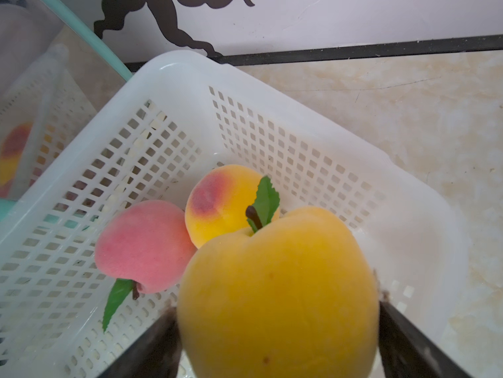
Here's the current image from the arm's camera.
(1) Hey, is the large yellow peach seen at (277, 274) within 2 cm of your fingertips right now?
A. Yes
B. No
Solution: B. No
